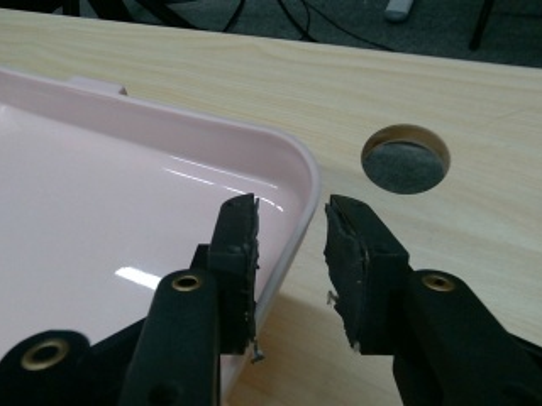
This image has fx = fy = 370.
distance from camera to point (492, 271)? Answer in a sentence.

From the viewpoint of this photo, point (492, 271) is 181 mm away.

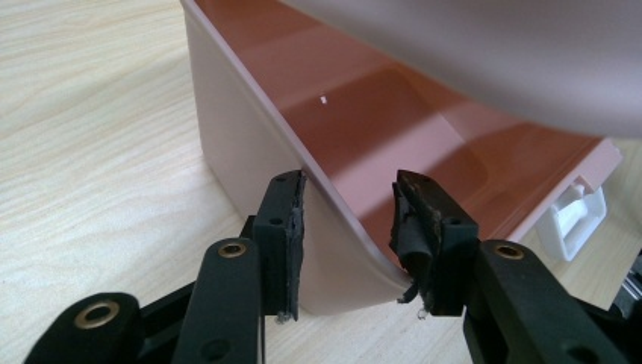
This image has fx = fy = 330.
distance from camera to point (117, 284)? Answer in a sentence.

From the viewpoint of this photo, point (117, 284) is 180 mm away.

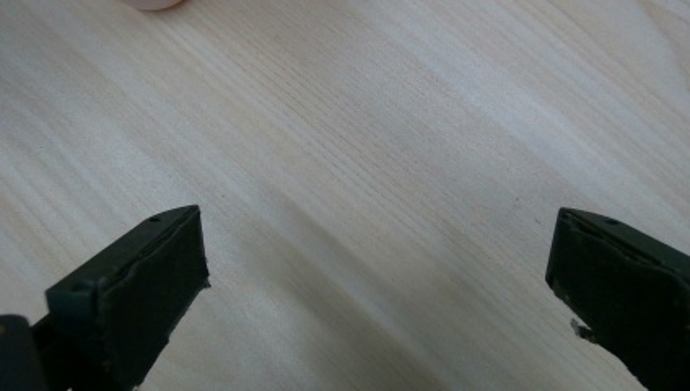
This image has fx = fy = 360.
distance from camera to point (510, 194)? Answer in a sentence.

From the viewpoint of this photo, point (510, 194) is 123 mm away.

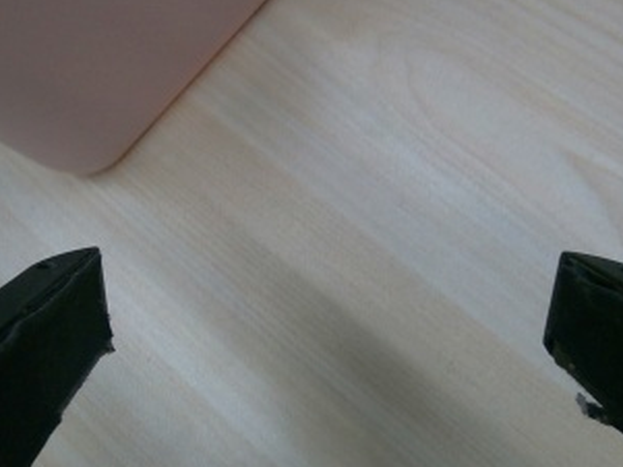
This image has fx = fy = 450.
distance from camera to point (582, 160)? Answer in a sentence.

From the viewpoint of this photo, point (582, 160) is 166 mm away.

